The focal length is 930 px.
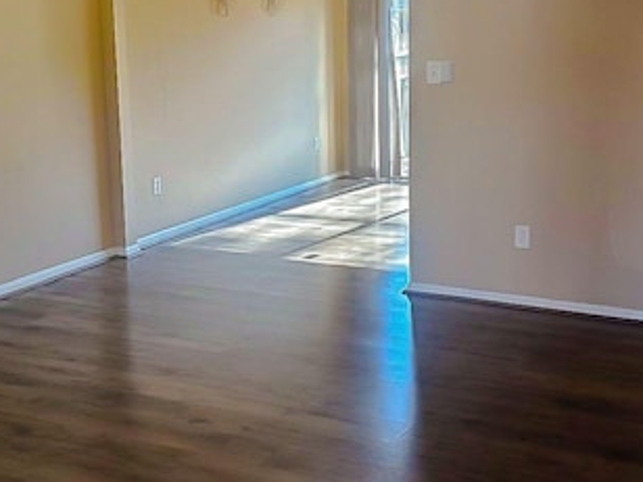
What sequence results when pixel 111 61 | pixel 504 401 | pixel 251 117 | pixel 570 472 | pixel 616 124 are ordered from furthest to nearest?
pixel 251 117 → pixel 111 61 → pixel 616 124 → pixel 504 401 → pixel 570 472

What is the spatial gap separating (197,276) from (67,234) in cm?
88

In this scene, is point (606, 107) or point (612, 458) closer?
point (612, 458)

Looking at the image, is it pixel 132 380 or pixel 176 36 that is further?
pixel 176 36

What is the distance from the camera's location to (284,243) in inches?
252

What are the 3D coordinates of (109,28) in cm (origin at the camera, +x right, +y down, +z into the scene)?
(-134, -135, 581)

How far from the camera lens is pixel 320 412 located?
370cm

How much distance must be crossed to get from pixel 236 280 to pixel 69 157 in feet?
4.27

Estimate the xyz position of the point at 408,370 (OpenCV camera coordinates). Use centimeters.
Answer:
(38, 56, 410)

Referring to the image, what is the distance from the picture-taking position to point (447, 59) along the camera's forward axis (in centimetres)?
481

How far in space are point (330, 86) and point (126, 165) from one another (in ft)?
9.96

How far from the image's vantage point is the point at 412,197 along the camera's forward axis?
510 centimetres

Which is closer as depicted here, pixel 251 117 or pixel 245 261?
pixel 245 261

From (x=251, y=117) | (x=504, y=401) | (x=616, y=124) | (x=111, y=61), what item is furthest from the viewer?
(x=251, y=117)

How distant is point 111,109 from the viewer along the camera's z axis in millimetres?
5933

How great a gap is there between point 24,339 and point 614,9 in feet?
10.8

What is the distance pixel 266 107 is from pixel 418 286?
3.03m

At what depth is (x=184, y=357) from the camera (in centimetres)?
433

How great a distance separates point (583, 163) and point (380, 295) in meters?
1.32

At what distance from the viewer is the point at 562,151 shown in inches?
183

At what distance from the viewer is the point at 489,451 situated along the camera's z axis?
3.35 meters

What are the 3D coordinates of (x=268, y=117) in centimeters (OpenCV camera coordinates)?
(-45, -104, 773)

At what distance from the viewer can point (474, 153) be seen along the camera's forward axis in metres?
4.87
